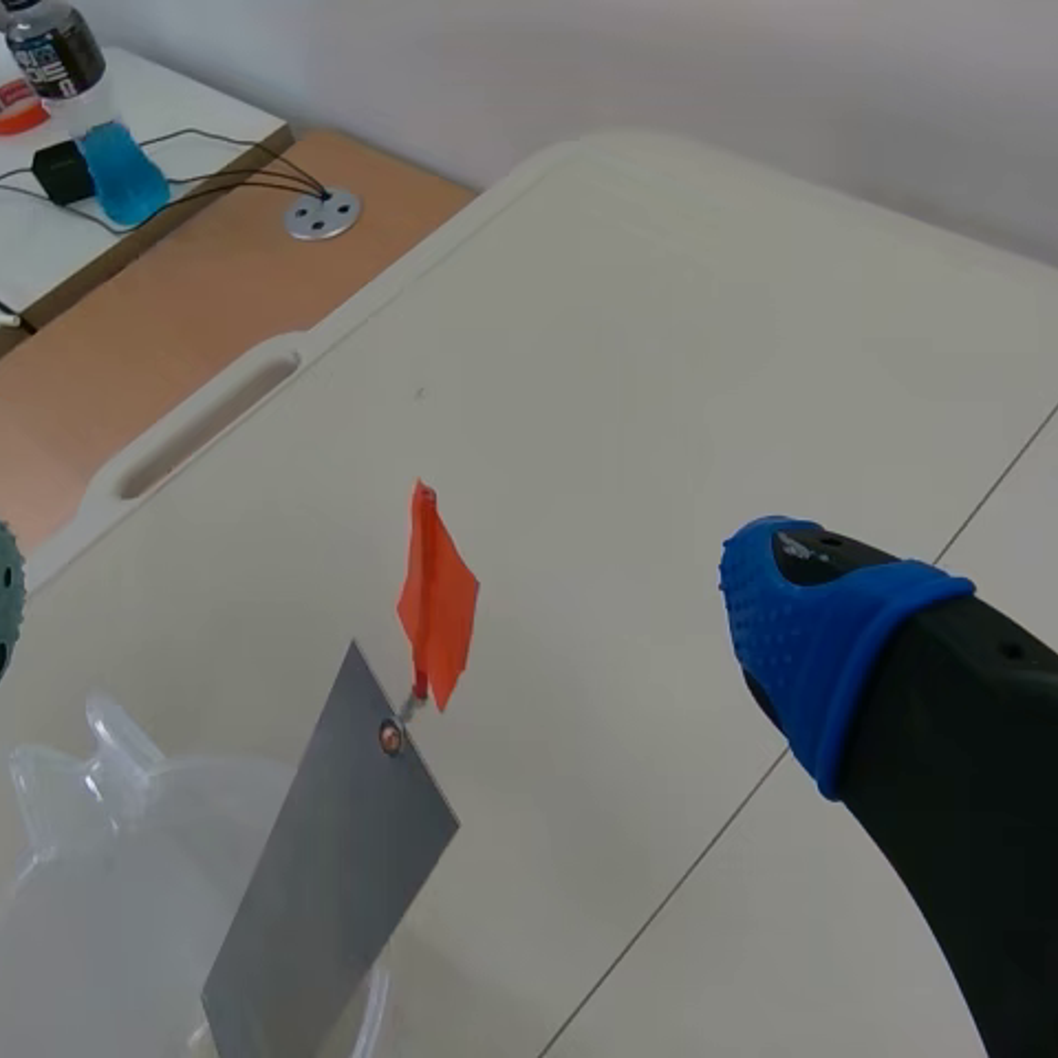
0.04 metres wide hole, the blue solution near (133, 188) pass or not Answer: no
